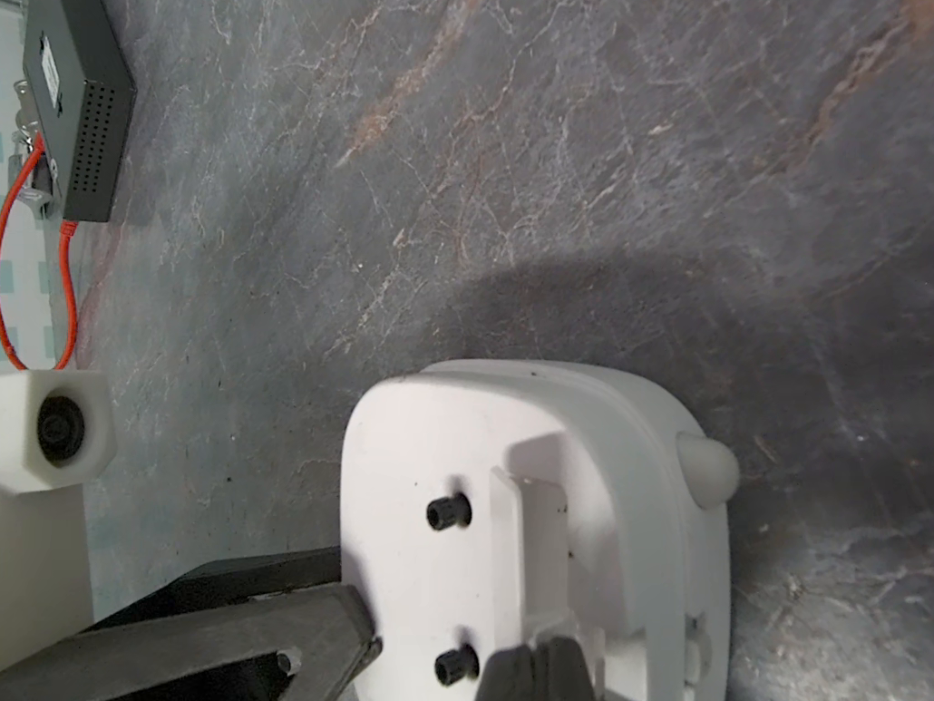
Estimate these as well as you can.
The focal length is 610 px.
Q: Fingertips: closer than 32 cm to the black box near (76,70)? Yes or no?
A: No.
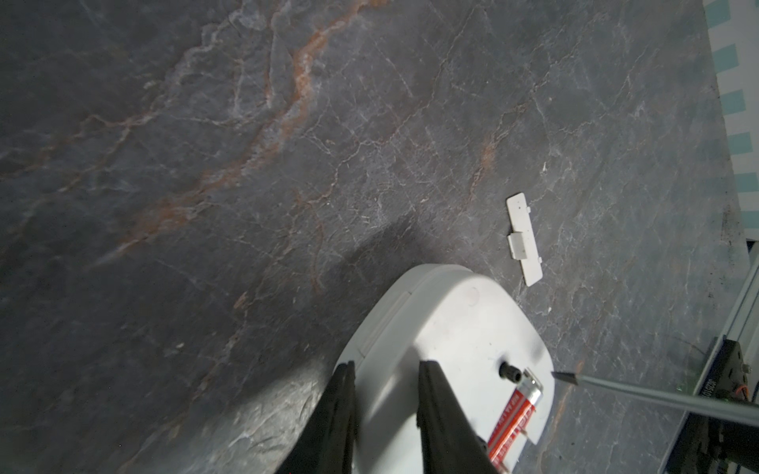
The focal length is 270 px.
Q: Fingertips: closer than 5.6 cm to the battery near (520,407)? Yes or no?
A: No.
